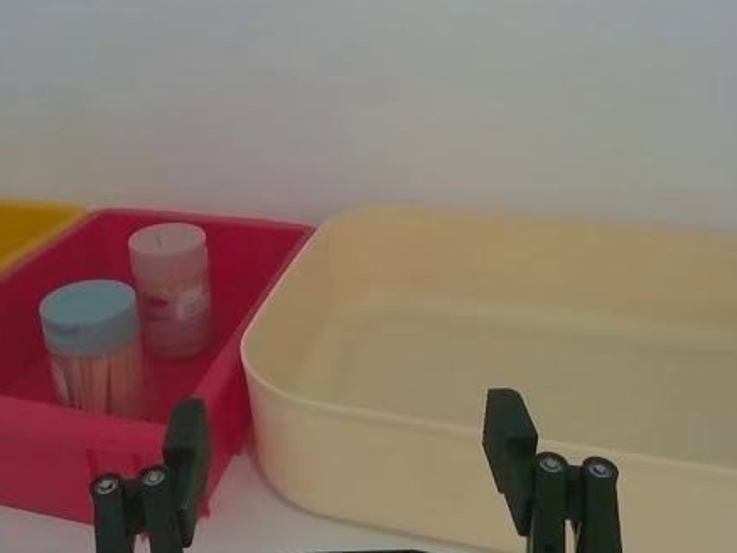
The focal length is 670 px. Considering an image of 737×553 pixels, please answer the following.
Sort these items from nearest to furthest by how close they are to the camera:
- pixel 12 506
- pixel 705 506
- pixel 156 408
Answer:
pixel 705 506 < pixel 12 506 < pixel 156 408

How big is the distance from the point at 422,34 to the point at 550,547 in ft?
1.294

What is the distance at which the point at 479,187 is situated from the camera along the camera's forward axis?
50.1 centimetres

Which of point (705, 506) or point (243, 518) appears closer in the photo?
point (705, 506)

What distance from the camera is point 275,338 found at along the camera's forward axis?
378mm

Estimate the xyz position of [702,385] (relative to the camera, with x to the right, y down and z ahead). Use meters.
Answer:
(0.202, 0.066, 0.417)

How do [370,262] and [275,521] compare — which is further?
[370,262]

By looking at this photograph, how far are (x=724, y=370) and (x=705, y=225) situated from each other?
10.2 cm

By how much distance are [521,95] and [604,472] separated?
36.2 cm

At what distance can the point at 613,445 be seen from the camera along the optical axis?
0.373 meters

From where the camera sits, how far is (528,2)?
43.6 centimetres

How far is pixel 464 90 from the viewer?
1.548 feet

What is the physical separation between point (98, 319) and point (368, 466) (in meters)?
0.149

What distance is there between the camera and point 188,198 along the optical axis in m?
0.565

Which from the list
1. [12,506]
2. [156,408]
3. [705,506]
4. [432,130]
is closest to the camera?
[705,506]

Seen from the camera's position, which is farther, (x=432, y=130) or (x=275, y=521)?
(x=432, y=130)

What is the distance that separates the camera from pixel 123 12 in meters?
0.506

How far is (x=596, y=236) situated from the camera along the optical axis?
18.51 inches

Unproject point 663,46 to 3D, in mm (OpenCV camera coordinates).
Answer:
(186, -146, 429)

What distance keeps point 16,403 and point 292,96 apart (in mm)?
309

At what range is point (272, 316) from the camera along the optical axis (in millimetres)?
371

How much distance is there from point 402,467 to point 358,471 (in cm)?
2.2

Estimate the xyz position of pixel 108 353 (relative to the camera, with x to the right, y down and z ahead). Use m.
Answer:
(-0.131, 0.039, 0.326)
